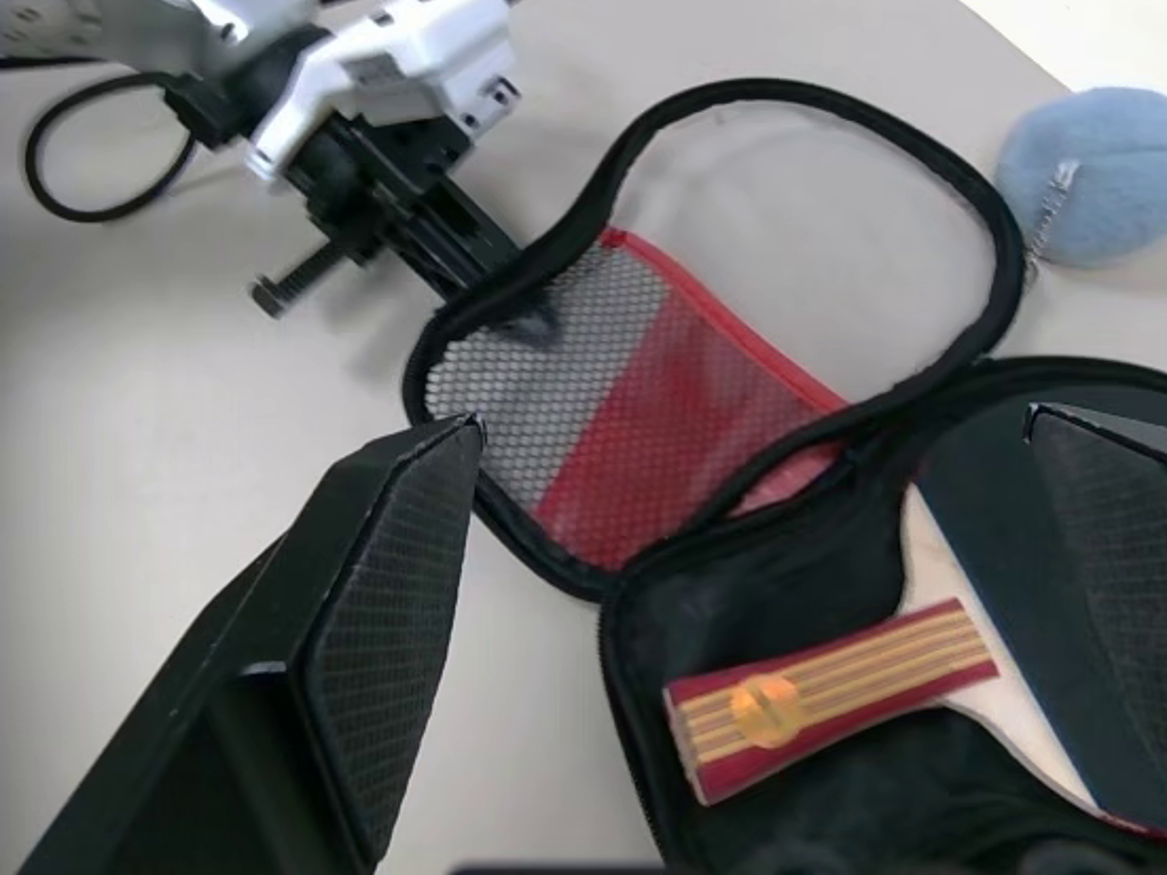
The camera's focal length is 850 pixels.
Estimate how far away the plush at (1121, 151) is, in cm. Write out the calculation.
Physical size: about 7.1 cm
Edge pixels: (1091, 90), (1164, 235)
Size in the image = sqrt((1164 - 1091)^2 + (235 - 90)^2) = 162 px
Distance from the camera = focal length * physical size / size in the image = 850 * 7.1 / 162 = 37.3 cm
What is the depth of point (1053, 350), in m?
0.36
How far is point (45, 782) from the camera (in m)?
0.22
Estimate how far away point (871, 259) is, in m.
0.39
